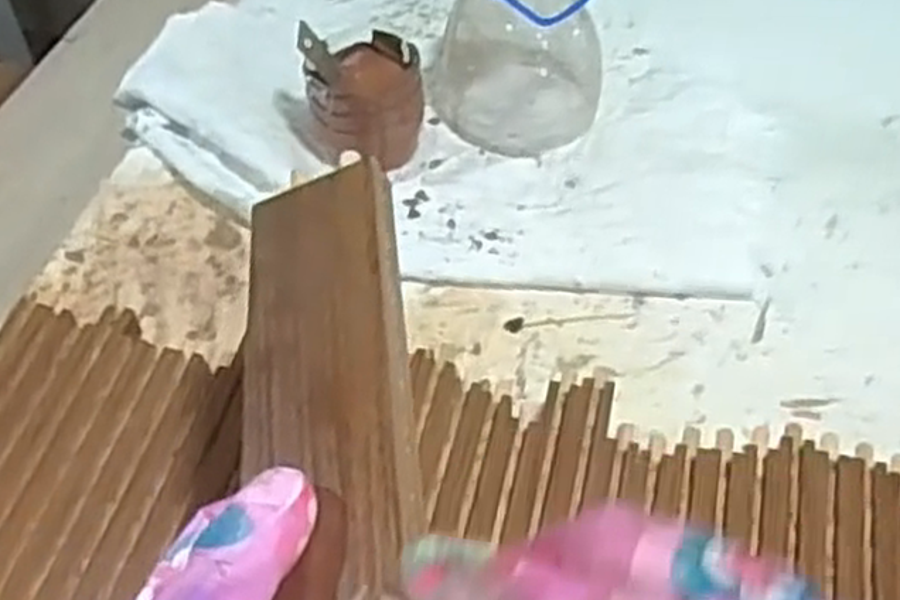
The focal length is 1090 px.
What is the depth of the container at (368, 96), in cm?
66.3
